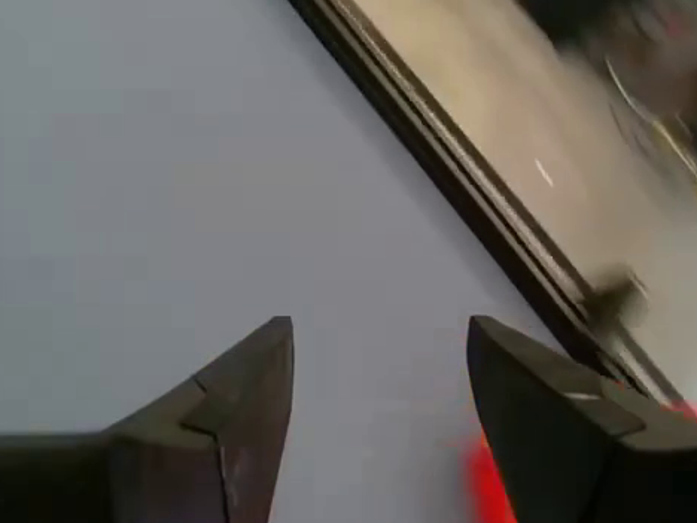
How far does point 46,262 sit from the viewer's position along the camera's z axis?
0.211 m

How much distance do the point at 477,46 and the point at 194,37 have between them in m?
2.084

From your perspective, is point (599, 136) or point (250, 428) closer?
point (250, 428)

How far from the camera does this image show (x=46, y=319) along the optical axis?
0.662 feet

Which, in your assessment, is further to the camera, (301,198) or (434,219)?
(434,219)

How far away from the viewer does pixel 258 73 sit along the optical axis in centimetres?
31.3

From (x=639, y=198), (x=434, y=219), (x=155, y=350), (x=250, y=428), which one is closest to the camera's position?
(x=250, y=428)

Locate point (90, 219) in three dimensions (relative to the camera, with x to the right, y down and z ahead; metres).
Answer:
(-0.124, -0.020, 0.227)

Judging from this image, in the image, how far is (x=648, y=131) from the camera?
2512 millimetres

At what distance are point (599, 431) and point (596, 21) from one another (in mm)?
2978

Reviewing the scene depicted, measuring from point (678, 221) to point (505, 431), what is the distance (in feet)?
8.654

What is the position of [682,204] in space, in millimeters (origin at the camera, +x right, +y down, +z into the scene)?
(1606, -272, 2343)

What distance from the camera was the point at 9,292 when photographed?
19.9 centimetres

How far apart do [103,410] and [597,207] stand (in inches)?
84.58

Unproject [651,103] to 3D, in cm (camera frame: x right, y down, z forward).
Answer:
(168.2, -87.7, 269.9)

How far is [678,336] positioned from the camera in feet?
6.151

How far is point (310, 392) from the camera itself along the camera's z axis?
24.0 centimetres

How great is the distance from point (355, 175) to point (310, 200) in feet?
0.136

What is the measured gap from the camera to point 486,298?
0.320 m

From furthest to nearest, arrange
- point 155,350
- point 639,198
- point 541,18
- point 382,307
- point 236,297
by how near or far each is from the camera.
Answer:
point 541,18 → point 639,198 → point 382,307 → point 236,297 → point 155,350

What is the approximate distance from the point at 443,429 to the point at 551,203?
179.0 cm

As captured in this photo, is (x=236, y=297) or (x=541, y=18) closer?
(x=236, y=297)

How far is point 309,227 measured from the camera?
0.281m
